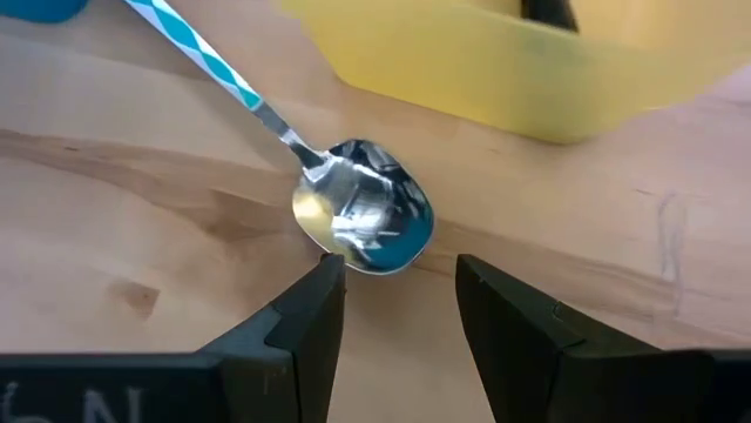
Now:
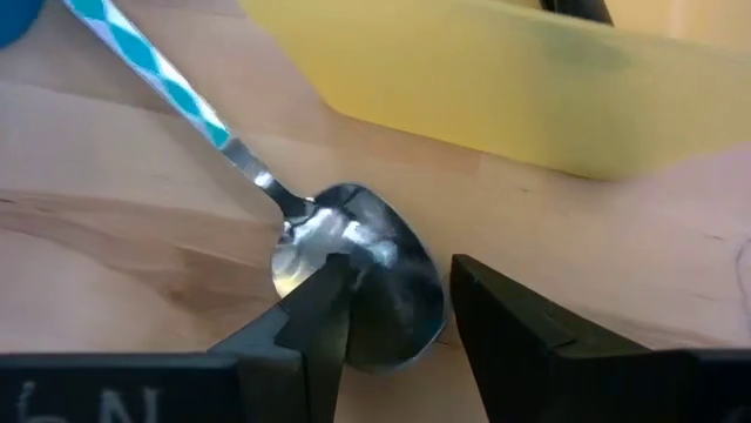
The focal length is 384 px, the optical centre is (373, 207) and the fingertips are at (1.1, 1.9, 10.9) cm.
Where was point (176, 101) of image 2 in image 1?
[212, 71]
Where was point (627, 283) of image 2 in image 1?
[572, 227]
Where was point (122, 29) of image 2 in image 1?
[165, 12]
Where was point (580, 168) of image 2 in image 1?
[537, 132]
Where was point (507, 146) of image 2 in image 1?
[483, 115]
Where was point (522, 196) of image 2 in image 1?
[493, 156]
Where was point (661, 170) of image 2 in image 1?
[607, 137]
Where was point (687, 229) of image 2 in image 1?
[624, 185]
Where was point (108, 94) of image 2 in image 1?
[152, 64]
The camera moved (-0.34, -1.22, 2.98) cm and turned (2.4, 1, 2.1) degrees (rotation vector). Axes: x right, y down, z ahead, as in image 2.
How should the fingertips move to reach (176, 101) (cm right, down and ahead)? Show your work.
In image 1: (212, 71)
Lens distortion: small
Corrected for the turn = (212, 71) rotated by (-2.4, -1, -2.1) degrees = (202, 94)
Shift in x = 202 - 176 = 26 px
Pixels from centre = 202 - 373 = -171 px
Depth = (focal length × move right - pixels from centre × move ahead) / shift = (384 × (-0.34) - (-171) × 2.98) / 26 = (-130.56 - (-509.58)) / 26 = 379.02 / 26 = 14.6 cm
Right of the camera = (x - centre x) × depth / focal length = (176 - 373) × 14.6 / 384 = -7.5 cm
Down from the camera = (y - centre y) × depth / focal length = (101 - 207) × 14.6 / 384 = -4.0 cm
From the fingertips = (right, down, depth) - fingertips = (-7.5, -4.0, 14.6) - (1.1, 1.9, 10.9) = (-8.6, -5.9, 3.7) cm
Between the fingers? no
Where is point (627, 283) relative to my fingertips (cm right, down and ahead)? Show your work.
In image 1: (572, 227)
Lens distortion: small
Corrected for the turn = (572, 227) rotated by (-2.4, -1, -2.1) degrees = (565, 236)
Shift in x = 565 - 627 = -62 px
Pixels from centre = 565 - 373 = 192 px
Depth = (focal length × move right - pixels from centre × move ahead) / shift = (384 × (-0.34) - 192 × 2.98) / (-62) = (-130.56 - 572.16) / (-62) = -702.72 / (-62) = 11.3 cm
Right of the camera = (x - centre x) × depth / focal length = (627 - 373) × 11.3 / 384 = 7.5 cm
Down from the camera = (y - centre y) × depth / focal length = (283 - 207) × 11.3 / 384 = 2.2 cm
From the fingertips = (right, down, depth) - fingertips = (7.5, 2.2, 11.3) - (1.1, 1.9, 10.9) = (6.4, 0.3, 0.4) cm
Between the fingers? no
